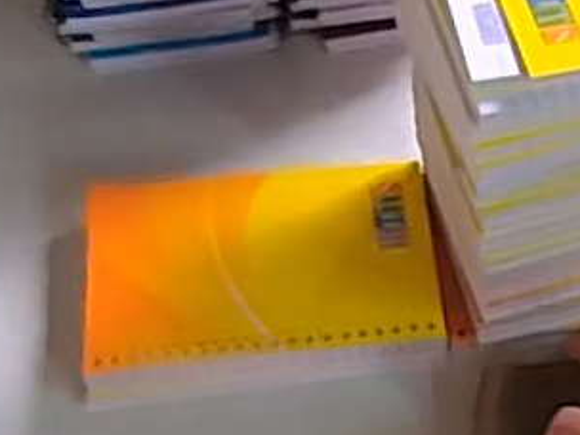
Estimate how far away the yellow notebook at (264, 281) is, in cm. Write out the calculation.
Edge pixels: (82, 300), (439, 267)
Physical span ≈ 13.6 cm
Span in the image = √((439 - 82)² + (300 - 267)²) = 359 px
Focal length ≈ 1240 px
Depth = focal length · physical span / span in the image = 1240 · 13.6 / 359 = 47.0 cm
